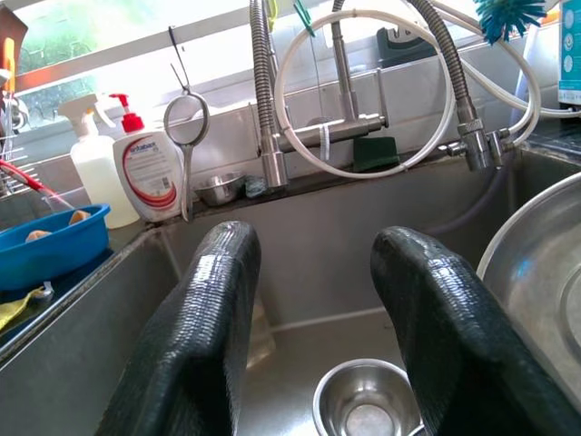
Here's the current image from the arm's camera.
**Question:** What distance separates point <309, 236> from the camera? (Unit: millimeters)
**Answer:** ~528 mm

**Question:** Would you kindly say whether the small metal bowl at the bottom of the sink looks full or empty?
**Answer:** It looks empty

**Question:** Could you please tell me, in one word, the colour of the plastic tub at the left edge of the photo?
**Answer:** Blue

**Question:** What is the true 3D distance from the small bowl at <363, 410> to point <459, 71>? (Unit: millimeters)
**Answer:** ~371 mm

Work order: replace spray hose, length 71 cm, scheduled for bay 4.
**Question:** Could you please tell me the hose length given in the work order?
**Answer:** The work order gives a hose length of 71 cm.

**Question:** depth from camera for point <459, 71>
(Unit: millimeters)
**Answer:** ~355 mm

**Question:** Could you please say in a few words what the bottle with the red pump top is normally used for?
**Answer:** Dispensing liquid soap

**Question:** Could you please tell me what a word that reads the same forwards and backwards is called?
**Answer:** A word that reads the same in both directions is called a palindrome.

**Question:** How far does the camera sit from point <389, 25>? (Unit: millimeters)
**Answer:** ~533 mm

